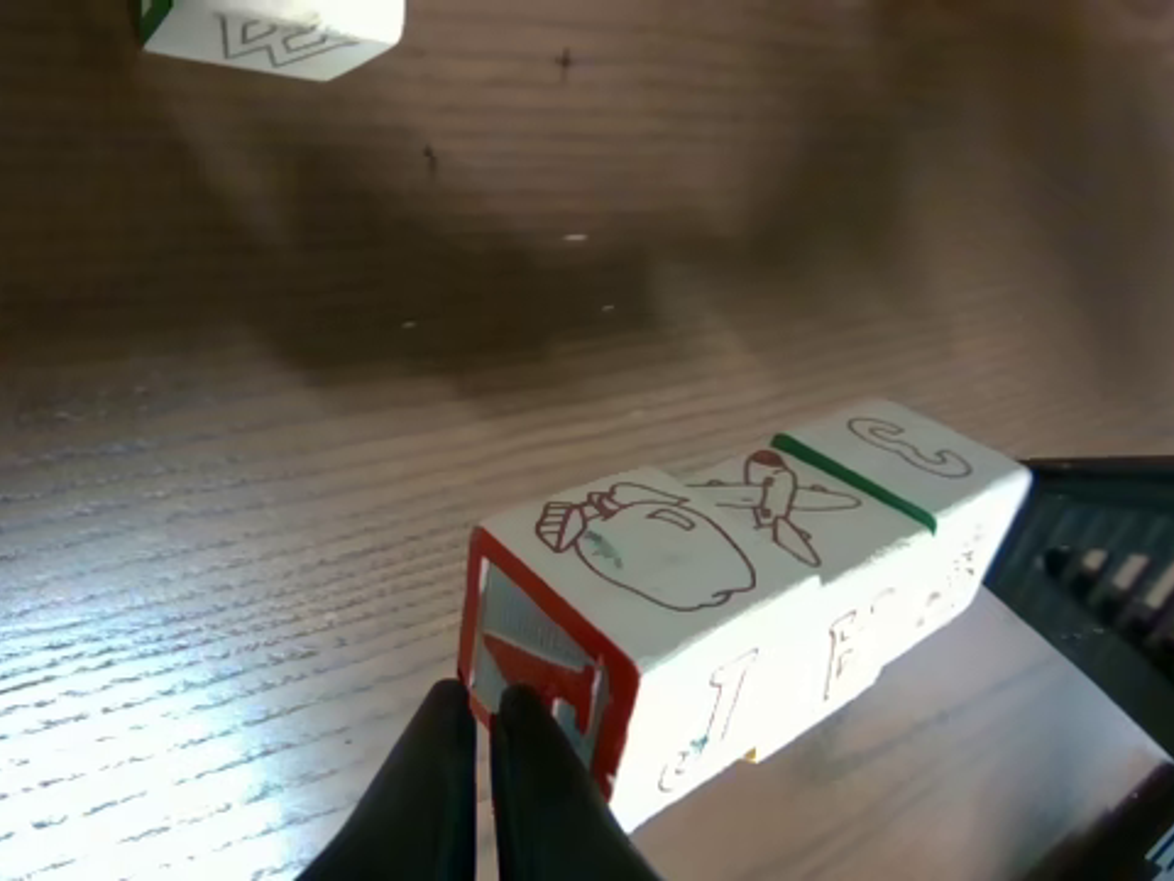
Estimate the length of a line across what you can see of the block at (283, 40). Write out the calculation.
Real size ≈ 3.7 cm
Edge pixels: (143, 40), (397, 40)
Size in the image = 397 − 143 = 254 px
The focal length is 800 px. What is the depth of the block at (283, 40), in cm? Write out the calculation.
Depth = focal length × real size / size in the image = 800 × 3.7 / 254 = 11.7 cm
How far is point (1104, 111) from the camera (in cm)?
29.1
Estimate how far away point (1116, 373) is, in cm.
33.7
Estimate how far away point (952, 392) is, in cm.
26.6
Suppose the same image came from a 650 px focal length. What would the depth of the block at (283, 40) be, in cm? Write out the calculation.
Depth = focal length × real size / size in the image = 650 × 3.7 / 254 = 9.5 cm
